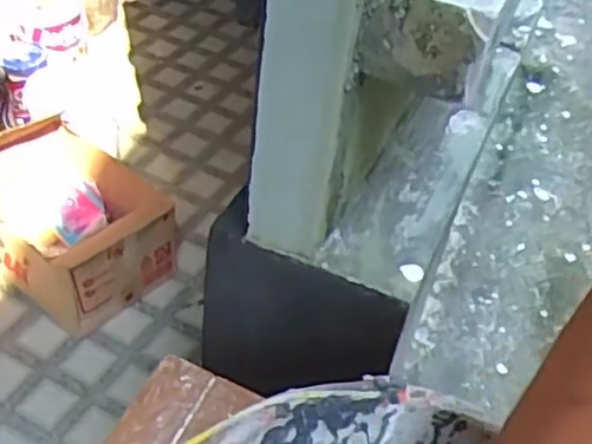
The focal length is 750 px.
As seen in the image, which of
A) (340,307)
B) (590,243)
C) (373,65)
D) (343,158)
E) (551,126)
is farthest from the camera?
(551,126)

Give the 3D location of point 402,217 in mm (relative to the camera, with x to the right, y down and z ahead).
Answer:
(110, -4, 783)

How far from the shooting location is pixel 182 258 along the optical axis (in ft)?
4.741

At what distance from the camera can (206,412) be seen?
0.714 meters

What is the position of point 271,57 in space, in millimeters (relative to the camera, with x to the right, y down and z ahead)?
(-20, -131, 598)

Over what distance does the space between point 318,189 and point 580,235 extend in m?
1.144

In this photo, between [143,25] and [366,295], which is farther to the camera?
[143,25]

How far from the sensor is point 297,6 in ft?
1.827

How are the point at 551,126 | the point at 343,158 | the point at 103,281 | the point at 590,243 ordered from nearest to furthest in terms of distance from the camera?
1. the point at 343,158
2. the point at 103,281
3. the point at 590,243
4. the point at 551,126

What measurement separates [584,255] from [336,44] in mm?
1195

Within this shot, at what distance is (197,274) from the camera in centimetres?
145.2

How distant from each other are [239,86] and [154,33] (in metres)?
0.326

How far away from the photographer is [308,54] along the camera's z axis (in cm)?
58.5

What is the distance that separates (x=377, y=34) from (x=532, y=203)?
122.0cm

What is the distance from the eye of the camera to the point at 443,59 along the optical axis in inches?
22.07

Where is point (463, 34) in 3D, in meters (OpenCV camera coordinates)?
(0.120, -0.135, 0.545)

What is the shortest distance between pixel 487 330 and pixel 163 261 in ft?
1.984

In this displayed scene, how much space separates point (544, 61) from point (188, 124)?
41.63 inches

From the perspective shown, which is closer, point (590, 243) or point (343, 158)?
point (343, 158)

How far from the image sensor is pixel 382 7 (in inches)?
21.76

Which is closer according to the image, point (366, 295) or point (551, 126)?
point (366, 295)

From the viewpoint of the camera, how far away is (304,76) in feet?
1.962

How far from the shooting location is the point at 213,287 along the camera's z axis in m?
0.776
